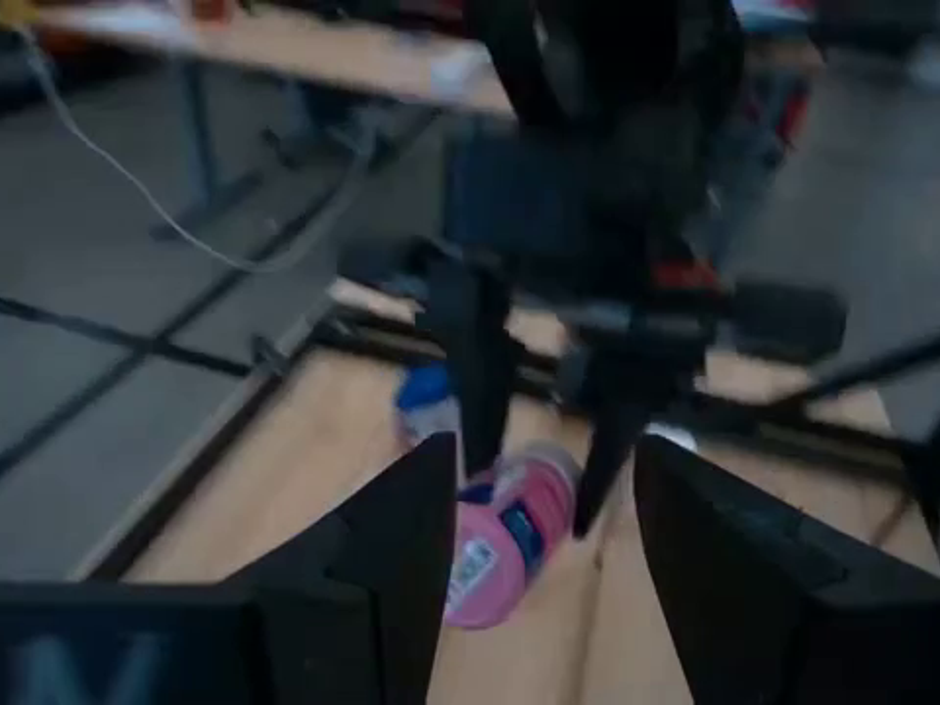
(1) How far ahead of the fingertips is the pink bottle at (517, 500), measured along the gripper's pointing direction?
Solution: 7.4 cm.
